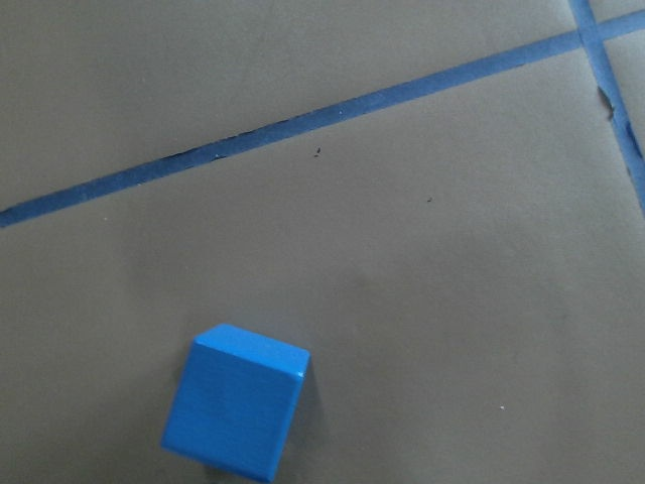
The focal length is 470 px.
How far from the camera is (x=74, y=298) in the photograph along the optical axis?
0.254m

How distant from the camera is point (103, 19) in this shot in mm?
261

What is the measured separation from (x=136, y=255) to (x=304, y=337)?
0.335 ft

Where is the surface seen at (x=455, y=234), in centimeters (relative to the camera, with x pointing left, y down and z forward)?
(-7.1, -0.3, 25.1)

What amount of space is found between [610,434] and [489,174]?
15.1 cm

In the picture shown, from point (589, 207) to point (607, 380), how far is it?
0.303ft

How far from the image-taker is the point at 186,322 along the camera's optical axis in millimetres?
252

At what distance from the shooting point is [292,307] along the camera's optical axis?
0.251 metres

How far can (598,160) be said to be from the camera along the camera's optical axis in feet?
0.822

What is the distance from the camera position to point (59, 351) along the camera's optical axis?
253mm

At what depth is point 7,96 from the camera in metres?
0.261

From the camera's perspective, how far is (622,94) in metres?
0.252

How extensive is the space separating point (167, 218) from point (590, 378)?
0.794 feet

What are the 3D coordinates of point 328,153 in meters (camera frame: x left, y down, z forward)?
(-0.003, -0.047, 0.254)

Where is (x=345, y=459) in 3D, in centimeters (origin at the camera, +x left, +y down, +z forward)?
(-1.2, 11.6, 24.7)

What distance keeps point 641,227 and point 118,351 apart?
0.951 feet

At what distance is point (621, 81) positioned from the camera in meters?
0.252

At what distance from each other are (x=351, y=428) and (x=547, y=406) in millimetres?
104
